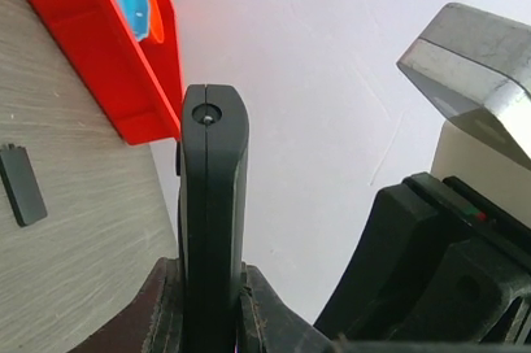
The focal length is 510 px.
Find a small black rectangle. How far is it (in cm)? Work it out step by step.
Location: (11, 158)
Endpoints: (8, 147), (34, 223)
Size in pixels = √((34 − 8)² + (223 − 147)²) = 80 px
Real size ≈ 5.8 cm
Distance = focal length × real size / size in pixels = 510 × 5.8 / 80 = 37.0 cm
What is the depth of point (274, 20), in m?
0.766
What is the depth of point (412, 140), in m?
0.760
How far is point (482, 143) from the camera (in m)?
0.164
